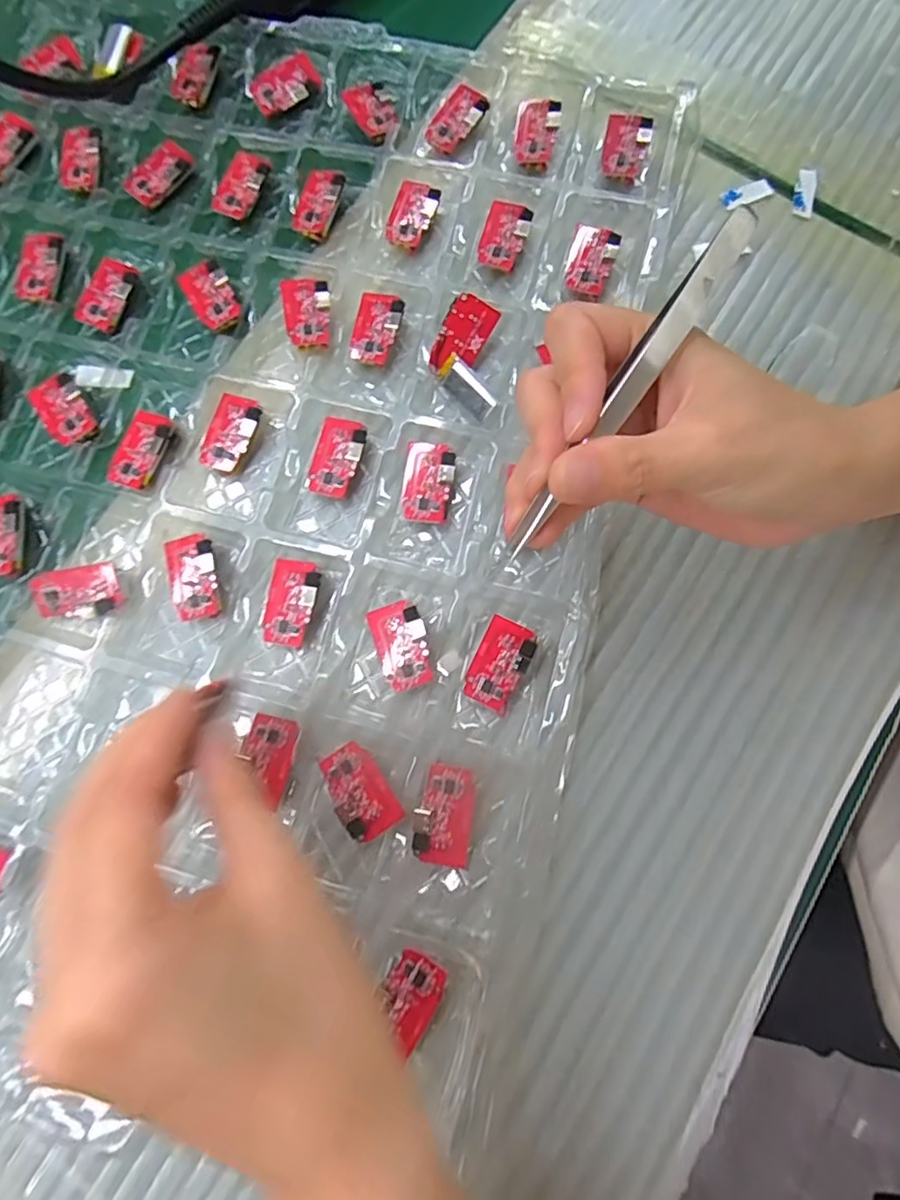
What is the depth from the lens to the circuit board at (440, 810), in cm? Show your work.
Edges: (452, 766), (437, 866)
Physical size across the line of sight ≈ 4.0 cm
Size in the image = √((452 - 437)² + (866 - 766)²) = 101 px
Focal length ≈ 590 px
Distance = focal length × physical size / size in the image = 590 × 4.0 / 101 = 23.4 cm
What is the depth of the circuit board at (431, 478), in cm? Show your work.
Edges: (434, 443), (423, 523)
Physical size across the line of sight ≈ 3.6 cm
Size in the image = √((434 - 423)² + (523 - 443)²) = 81 px
Distance = focal length × physical size / size in the image = 590 × 3.6 / 81 = 26.2 cm
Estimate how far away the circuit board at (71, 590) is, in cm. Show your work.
Edges: (32, 599), (121, 585)
Physical size across the line of sight ≈ 3.9 cm
Size in the image = √((121 - 32)² + (599 - 585)²) = 90 px
Distance = focal length × physical size / size in the image = 590 × 3.9 / 90 = 25.6 cm
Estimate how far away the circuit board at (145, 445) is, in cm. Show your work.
Edges: (159, 414), (123, 488)
Physical size across the line of sight ≈ 3.7 cm
Size in the image = √((159 - 123)² + (488 - 414)²) = 82 px
Distance = focal length × physical size / size in the image = 590 × 3.7 / 82 = 26.6 cm
